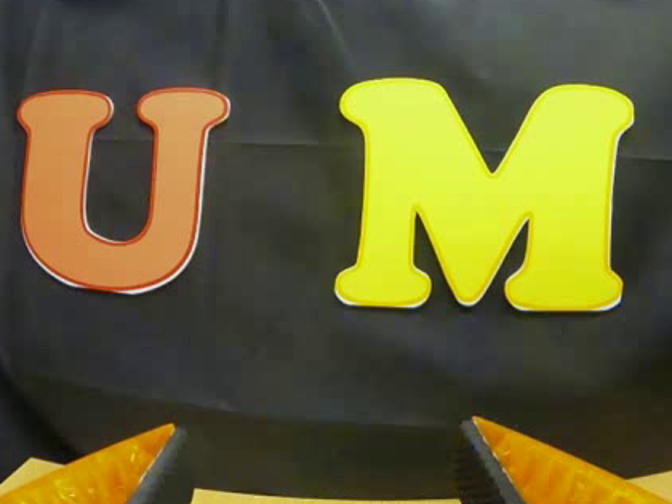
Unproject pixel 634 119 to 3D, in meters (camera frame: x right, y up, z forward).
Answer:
(0.238, 0.116, 0.345)

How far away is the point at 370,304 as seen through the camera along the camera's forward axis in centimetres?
37.4

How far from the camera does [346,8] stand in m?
0.331

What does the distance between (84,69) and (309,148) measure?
0.193m

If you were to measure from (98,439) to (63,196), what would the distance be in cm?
24.8

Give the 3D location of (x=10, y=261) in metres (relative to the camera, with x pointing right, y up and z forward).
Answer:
(-0.274, -0.015, 0.370)

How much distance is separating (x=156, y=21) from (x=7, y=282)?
0.898ft

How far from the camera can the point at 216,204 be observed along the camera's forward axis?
0.361 metres

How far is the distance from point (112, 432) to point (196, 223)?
23.3 cm

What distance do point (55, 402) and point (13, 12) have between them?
39.0cm

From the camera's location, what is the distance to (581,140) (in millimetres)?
349

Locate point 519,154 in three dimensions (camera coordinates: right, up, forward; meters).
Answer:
(0.134, 0.080, 0.351)

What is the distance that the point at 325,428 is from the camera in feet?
1.318

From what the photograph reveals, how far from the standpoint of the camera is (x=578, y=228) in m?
0.361

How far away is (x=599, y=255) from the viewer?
0.365m

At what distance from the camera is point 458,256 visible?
0.365 meters

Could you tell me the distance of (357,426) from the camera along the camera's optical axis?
0.401m

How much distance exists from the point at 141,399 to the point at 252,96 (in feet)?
0.951
